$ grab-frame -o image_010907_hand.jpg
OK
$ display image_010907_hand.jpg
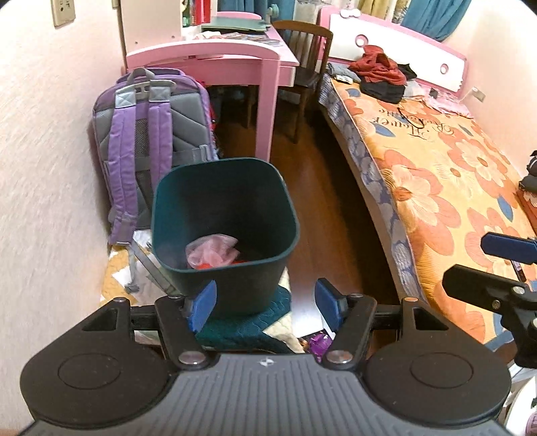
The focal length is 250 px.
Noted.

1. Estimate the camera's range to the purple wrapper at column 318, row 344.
31.7 inches
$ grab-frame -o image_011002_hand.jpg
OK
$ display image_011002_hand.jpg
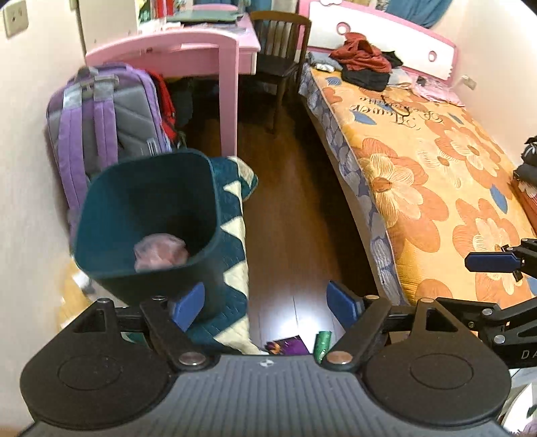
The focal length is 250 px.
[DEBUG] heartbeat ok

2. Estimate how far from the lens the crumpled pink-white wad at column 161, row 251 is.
19.8 inches
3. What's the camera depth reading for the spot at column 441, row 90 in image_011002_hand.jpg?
57.8 inches
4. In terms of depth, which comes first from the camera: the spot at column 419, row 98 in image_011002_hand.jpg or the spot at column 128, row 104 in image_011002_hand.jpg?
The spot at column 128, row 104 in image_011002_hand.jpg
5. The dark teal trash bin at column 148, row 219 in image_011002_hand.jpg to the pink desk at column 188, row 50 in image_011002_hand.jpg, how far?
20.1 inches
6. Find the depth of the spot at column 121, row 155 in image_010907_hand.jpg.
19.3 inches
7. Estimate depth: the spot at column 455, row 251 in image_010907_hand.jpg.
27.4 inches
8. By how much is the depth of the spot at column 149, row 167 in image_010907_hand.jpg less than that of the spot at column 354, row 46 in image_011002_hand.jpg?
27.0 inches
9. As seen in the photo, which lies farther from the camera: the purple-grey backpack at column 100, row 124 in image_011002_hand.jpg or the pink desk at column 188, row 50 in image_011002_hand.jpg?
The pink desk
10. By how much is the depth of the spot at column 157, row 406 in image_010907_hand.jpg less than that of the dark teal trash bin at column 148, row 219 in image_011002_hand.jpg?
18.1 inches
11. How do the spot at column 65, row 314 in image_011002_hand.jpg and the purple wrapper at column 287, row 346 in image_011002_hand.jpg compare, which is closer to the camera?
The spot at column 65, row 314 in image_011002_hand.jpg
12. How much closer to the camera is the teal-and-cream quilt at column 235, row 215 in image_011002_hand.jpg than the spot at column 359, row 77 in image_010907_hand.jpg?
29.5 inches
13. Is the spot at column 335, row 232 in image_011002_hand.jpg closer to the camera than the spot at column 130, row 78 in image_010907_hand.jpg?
No
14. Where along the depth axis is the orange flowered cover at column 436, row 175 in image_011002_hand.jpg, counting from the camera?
33.7 inches
